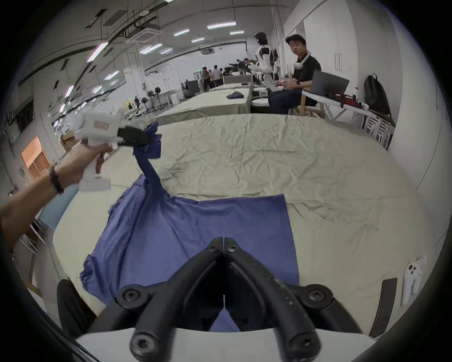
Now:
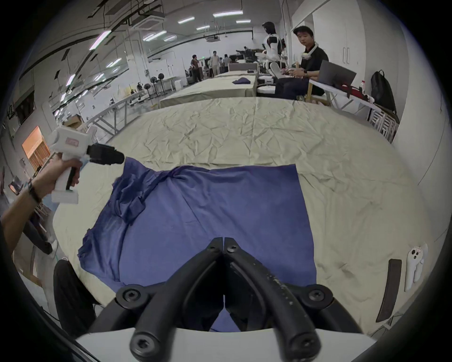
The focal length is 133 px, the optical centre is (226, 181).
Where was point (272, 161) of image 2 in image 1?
[260, 190]
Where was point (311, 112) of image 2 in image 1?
[305, 127]
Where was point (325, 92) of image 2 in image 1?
[318, 102]
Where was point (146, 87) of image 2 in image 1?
[143, 101]
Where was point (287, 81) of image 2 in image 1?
[280, 93]
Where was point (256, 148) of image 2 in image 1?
[245, 175]
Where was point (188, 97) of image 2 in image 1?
[182, 114]
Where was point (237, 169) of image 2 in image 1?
[225, 201]
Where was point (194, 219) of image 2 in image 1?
[183, 254]
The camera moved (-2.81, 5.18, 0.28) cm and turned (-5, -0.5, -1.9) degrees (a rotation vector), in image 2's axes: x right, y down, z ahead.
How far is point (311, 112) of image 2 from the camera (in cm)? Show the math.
In image 1: (305, 127)
Lens distortion: too large to triangulate
Depth by eye ≈ 59.2 cm
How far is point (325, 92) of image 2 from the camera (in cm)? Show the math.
In image 1: (318, 102)
Lens distortion: too large to triangulate
Depth by eye ≈ 94.8 cm
